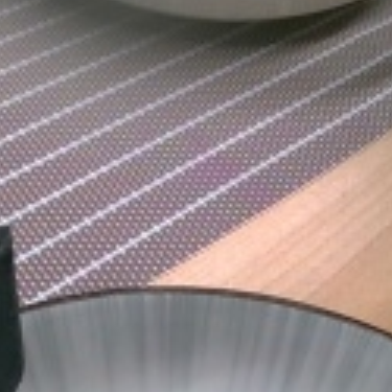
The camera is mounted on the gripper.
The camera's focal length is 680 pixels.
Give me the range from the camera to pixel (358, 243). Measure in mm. about 188 mm
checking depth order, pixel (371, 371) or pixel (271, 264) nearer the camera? pixel (371, 371)
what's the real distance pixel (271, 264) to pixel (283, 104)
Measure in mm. about 61 mm
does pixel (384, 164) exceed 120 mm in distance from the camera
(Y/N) Y
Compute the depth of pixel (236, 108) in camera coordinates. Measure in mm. about 216 mm
